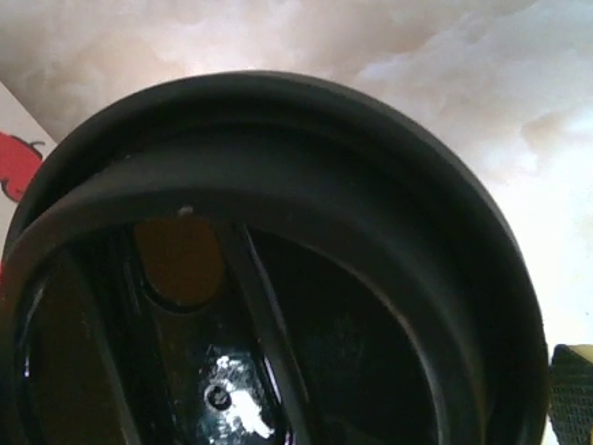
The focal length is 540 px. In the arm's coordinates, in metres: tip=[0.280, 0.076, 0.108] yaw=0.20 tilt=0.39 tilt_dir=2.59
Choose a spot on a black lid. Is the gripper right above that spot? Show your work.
Black lid: at (261, 302)
Spot straight below the gripper: (290, 372)
Error right in the image ≈ -0.001 m
Error up in the image ≈ 0.019 m
Image right, in the arm's axes = (cos(yaw), sin(yaw)) = (cos(0.20), sin(0.20)) = (0.980, 0.199)
Image up, in the arm's axes = (-sin(yaw), cos(yaw)) = (-0.199, 0.980)
Move = error right * image right + error up * image up = -0.001 * (0.980, 0.199) + 0.019 * (-0.199, 0.980) = (-0.005, 0.018) m
New position = tip + move = (0.280, 0.076) + (-0.005, 0.018) = (0.275, 0.094) m
Length of the move = sqrt((-0.005)^2 + 0.018^2) = 0.019 m
Lined up (within 0.02 m)? 0.019 < 0.02, so yes
